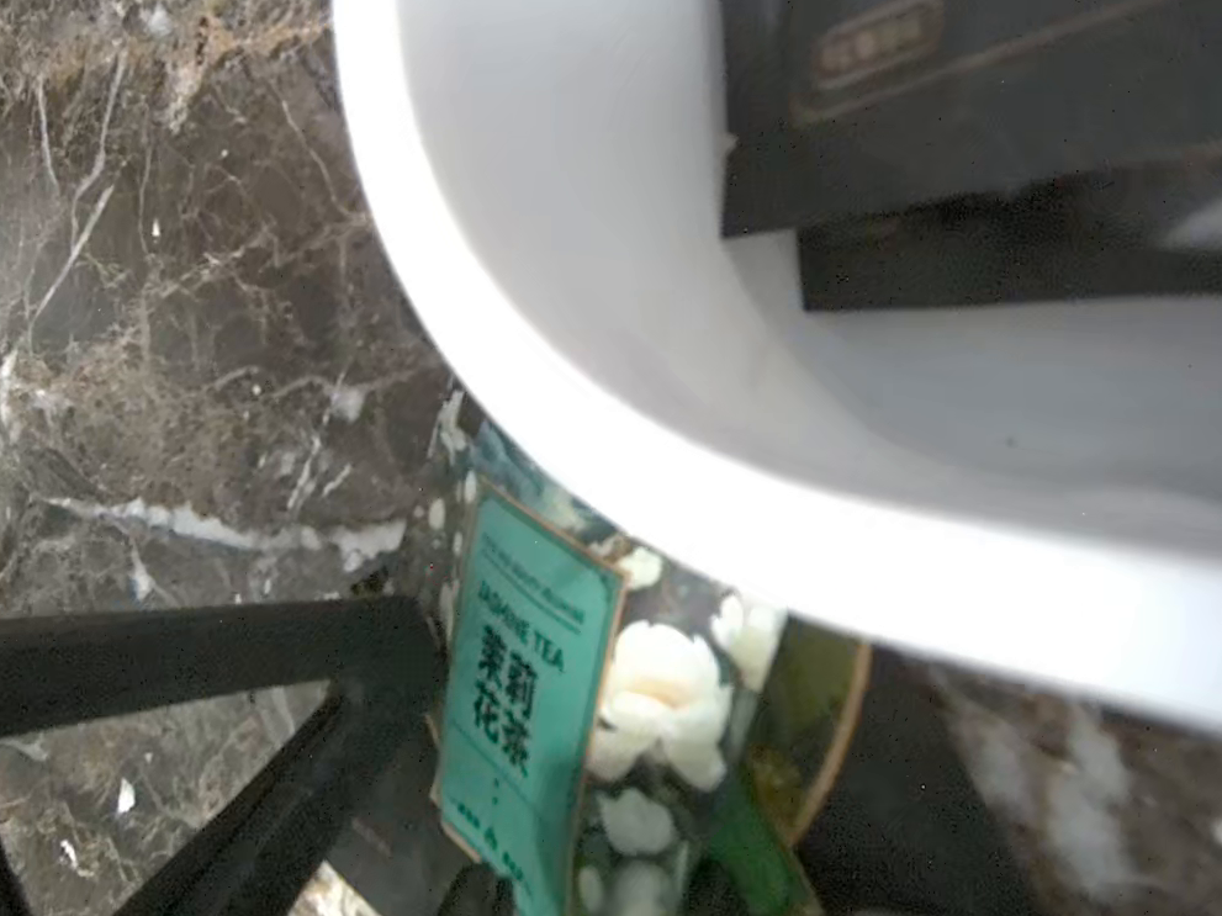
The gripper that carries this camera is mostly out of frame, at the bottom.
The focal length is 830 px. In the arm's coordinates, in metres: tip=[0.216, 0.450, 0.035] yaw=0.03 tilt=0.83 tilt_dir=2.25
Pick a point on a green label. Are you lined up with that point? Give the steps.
Green label: pixel (537, 596)
Going straight down, the gripper lands at: (592, 885)
Gap right in the picture ≈ -0.008 m
Gap up in the picture ≈ 0.030 m
Picture right, in the arm's axes = (cos(yaw), sin(yaw)) = (cos(0.03), sin(0.03)) = (1.000, 0.030)
Picture up, in the arm's axes = (-sin(yaw), cos(yaw)) = (-0.030, 1.000)
Move = gap right * picture right + gap up * picture up = -0.008 * (1.000, 0.030) + 0.030 * (-0.030, 1.000) = (-0.009, 0.030) m
Target = tip + move = (0.216, 0.450) + (-0.009, 0.030) = (0.207, 0.480) m
Length of the move = sqrt((-0.009)^2 + 0.030^2) = 0.031 m
Lined up (within 0.02 m)? 0.031 >= 0.02, so no
